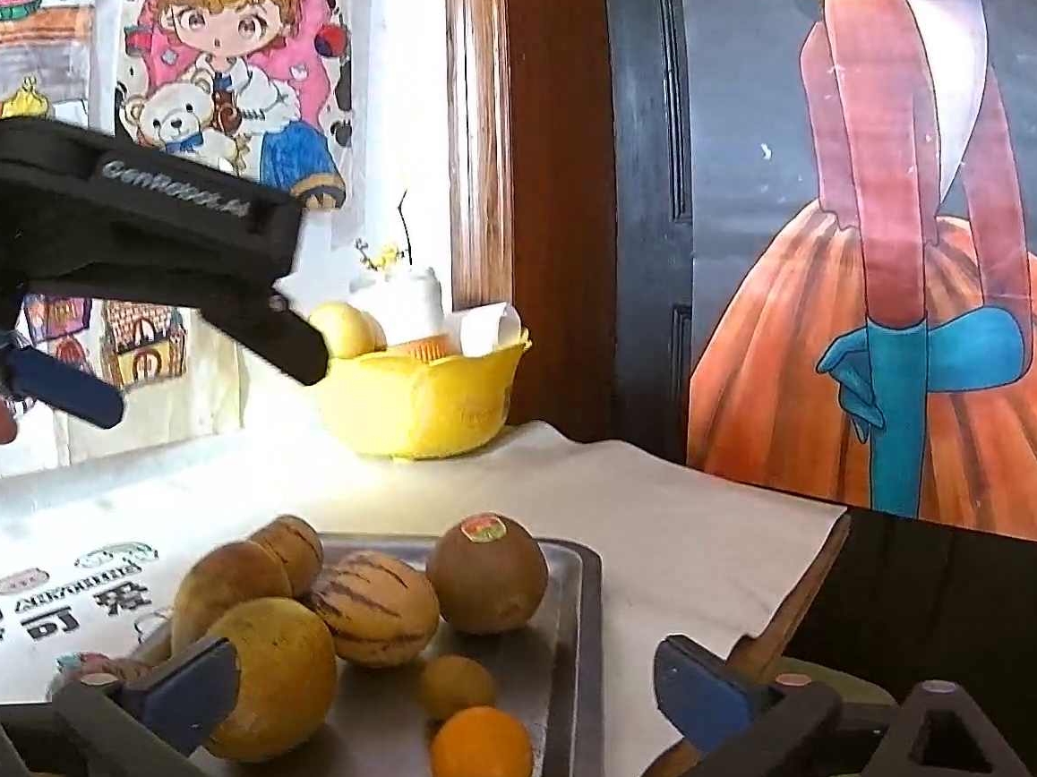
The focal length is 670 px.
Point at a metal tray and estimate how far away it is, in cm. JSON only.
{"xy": [366, 758], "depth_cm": 22.9}
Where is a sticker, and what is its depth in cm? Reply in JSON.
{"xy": [485, 528], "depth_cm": 30.5}
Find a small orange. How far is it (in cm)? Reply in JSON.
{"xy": [481, 755], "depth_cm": 19.1}
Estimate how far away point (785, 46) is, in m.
0.57
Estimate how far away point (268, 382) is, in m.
0.63
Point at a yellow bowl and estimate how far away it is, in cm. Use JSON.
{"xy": [386, 403], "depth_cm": 54.0}
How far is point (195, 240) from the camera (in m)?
0.13
